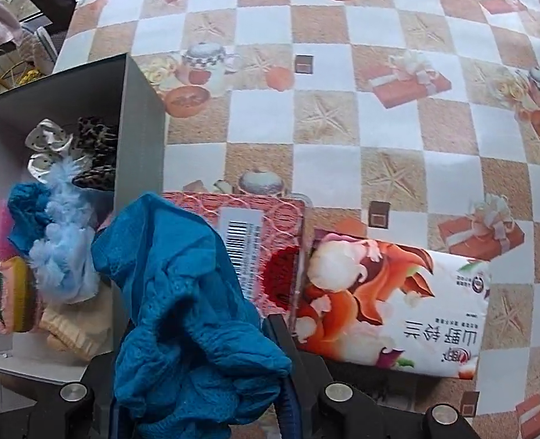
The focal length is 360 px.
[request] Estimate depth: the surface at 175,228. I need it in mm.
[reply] Its depth is about 91mm.
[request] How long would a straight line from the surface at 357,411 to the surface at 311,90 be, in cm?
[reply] Straight line: 33.6cm.
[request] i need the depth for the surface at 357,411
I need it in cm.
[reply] It's 7.3cm away.
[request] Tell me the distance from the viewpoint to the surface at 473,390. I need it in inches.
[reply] 10.9in or so.
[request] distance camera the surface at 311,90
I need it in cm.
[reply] 35.8cm.
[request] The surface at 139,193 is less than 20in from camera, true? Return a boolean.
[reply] True
